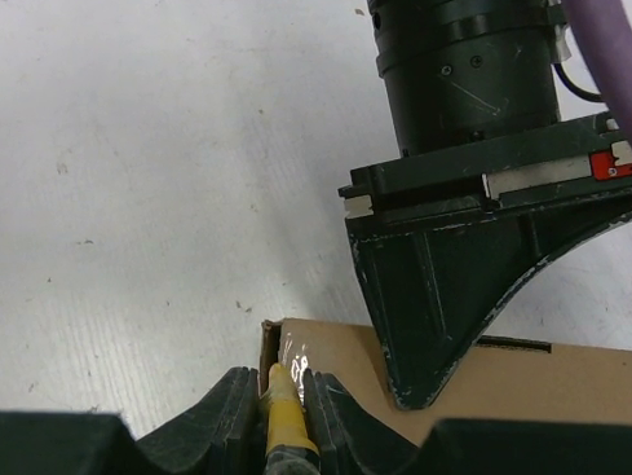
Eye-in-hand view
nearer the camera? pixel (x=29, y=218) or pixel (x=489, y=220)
pixel (x=489, y=220)

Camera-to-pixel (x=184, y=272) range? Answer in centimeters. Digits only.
28.6

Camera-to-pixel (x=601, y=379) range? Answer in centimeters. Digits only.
22.8

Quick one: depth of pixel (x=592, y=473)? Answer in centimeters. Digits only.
4.0

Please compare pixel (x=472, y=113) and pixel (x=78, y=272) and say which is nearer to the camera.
pixel (x=472, y=113)

